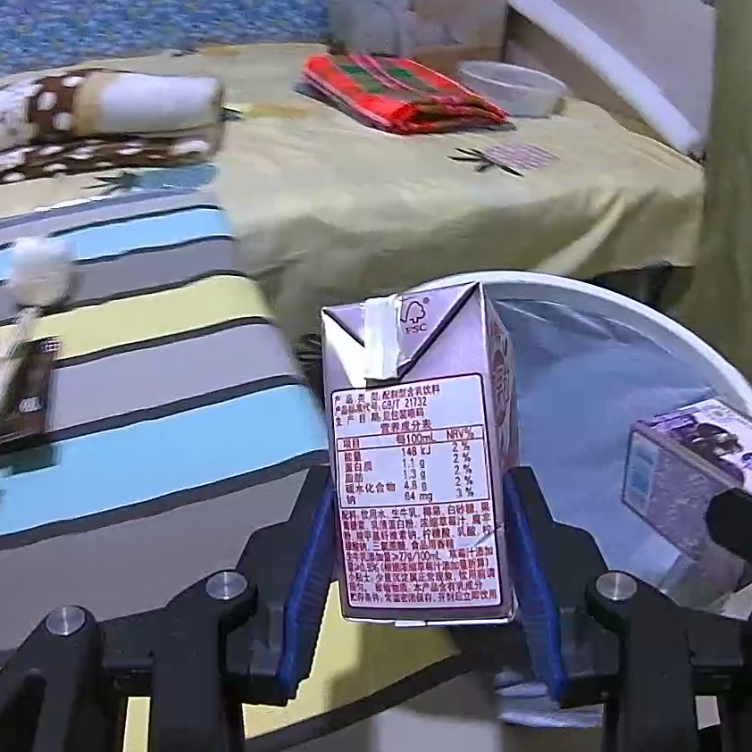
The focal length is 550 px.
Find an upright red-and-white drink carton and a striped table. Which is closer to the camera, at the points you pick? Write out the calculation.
Upright red-and-white drink carton: at (418, 453), depth: about 11.1 cm
Striped table: at (162, 426), depth: about 22.5 cm
Comparison: 11.1 < 22.5
Closer: upright red-and-white drink carton
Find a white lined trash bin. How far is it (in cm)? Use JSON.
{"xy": [713, 363], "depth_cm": 31.5}
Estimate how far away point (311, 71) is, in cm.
93.0
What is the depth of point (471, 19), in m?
1.138
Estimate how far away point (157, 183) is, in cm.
58.6
